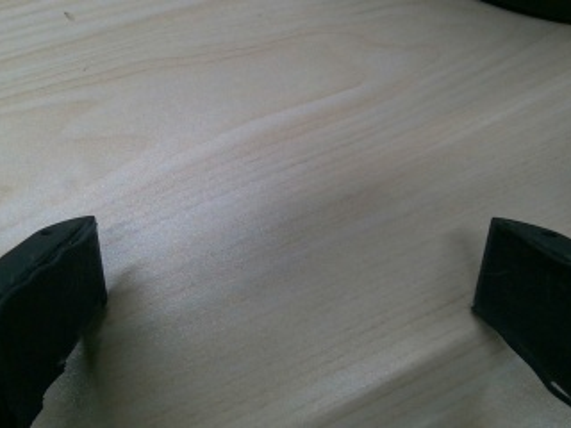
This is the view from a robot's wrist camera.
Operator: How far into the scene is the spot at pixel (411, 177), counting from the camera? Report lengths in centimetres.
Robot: 11.6
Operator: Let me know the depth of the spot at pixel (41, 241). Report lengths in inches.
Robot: 2.7
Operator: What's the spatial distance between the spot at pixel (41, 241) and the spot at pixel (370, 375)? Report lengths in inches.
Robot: 3.0
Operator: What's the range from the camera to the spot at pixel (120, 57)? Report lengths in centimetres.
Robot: 13.0
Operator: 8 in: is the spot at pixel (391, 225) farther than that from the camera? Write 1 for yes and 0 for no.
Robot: 0
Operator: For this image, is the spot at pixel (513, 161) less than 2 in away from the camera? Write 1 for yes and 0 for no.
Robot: 0
